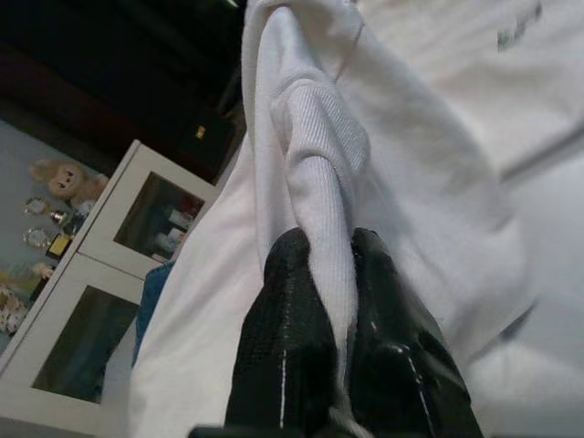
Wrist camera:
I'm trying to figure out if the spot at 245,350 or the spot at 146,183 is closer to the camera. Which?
spot at 245,350
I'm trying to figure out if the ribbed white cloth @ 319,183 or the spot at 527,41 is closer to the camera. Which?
ribbed white cloth @ 319,183
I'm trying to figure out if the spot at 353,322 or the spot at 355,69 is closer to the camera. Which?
spot at 353,322
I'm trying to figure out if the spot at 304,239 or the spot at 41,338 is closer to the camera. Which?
spot at 304,239
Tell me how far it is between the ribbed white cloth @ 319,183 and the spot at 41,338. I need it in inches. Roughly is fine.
40
